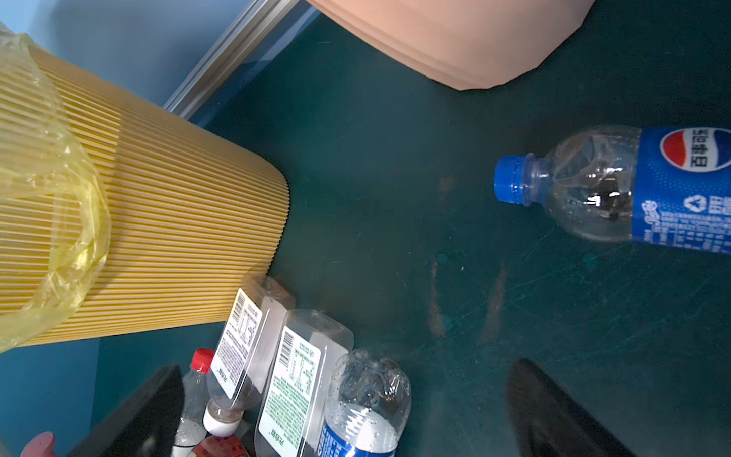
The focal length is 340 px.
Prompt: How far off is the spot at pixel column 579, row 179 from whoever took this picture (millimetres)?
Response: roughly 189 millimetres

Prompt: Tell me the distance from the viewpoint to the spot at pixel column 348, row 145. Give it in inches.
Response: roughly 14.5 inches

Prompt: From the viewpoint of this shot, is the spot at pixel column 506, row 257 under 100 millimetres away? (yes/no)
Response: no

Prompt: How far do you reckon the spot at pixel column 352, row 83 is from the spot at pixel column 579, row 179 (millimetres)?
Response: roughly 265 millimetres

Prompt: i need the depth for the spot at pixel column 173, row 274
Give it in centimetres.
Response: roughly 31.9 centimetres

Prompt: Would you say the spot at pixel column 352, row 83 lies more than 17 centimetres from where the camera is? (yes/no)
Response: yes

